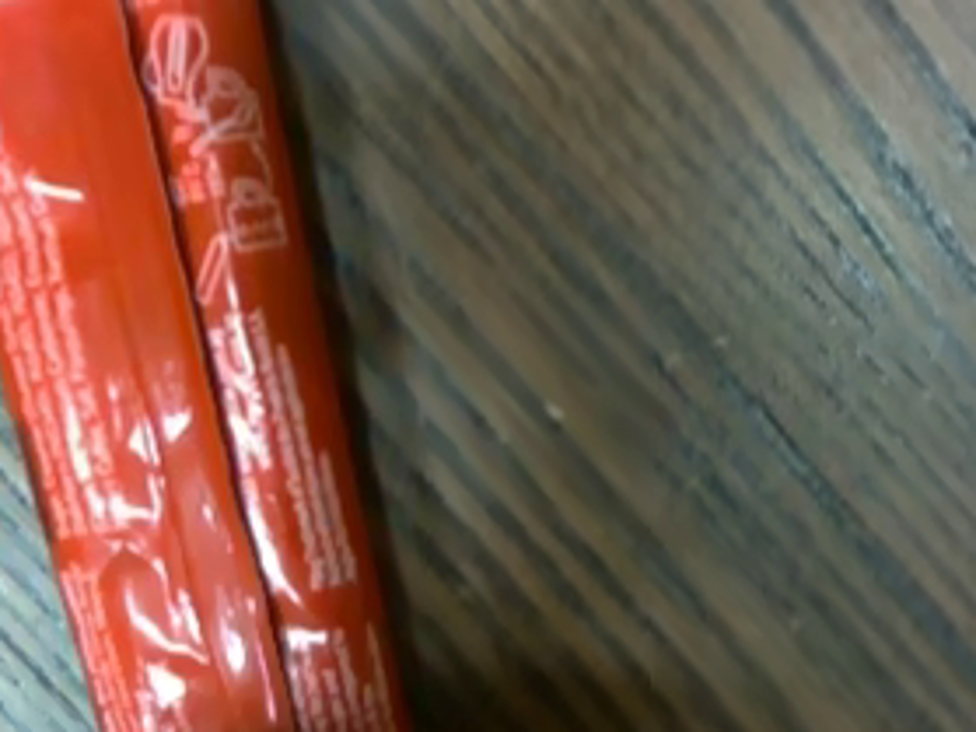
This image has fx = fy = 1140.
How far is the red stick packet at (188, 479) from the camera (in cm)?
9.4
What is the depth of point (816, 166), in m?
0.09
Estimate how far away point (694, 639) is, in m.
0.10
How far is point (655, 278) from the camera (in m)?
0.10
